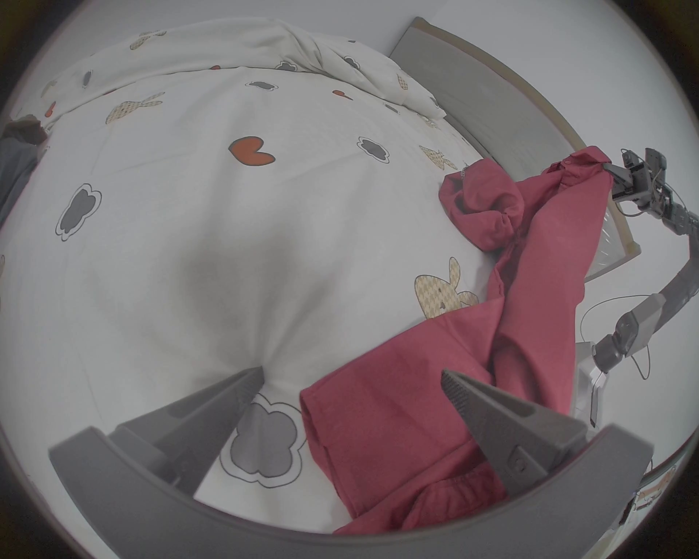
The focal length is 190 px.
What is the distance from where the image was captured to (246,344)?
0.079 meters

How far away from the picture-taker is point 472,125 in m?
0.587

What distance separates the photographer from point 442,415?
0.304 feet

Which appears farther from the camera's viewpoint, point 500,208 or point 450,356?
point 500,208

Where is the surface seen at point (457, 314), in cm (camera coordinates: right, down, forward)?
(8.2, 2.6, 13.1)

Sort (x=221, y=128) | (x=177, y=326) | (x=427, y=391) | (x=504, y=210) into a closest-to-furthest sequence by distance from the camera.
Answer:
1. (x=177, y=326)
2. (x=427, y=391)
3. (x=221, y=128)
4. (x=504, y=210)

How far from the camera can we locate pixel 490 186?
6.60 inches

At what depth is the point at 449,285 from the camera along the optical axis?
157 mm

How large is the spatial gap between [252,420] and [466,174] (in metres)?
0.299

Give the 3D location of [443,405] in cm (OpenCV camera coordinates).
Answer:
(5.8, 7.7, 9.5)

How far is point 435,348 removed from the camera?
0.367 feet

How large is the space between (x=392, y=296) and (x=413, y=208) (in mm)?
105

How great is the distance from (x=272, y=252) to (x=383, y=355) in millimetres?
86

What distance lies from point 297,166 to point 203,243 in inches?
3.74

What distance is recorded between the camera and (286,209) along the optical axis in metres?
0.116

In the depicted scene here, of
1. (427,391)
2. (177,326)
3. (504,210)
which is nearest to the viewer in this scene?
(177,326)

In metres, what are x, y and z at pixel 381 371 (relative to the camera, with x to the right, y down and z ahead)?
(0.018, 0.050, 0.097)

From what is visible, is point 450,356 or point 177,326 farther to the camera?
point 450,356

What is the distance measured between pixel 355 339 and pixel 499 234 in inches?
7.70

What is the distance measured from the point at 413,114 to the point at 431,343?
55.2 cm

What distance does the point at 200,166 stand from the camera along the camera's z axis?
10.0 centimetres

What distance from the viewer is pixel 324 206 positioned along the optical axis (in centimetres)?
13.0

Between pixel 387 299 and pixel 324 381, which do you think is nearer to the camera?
pixel 324 381
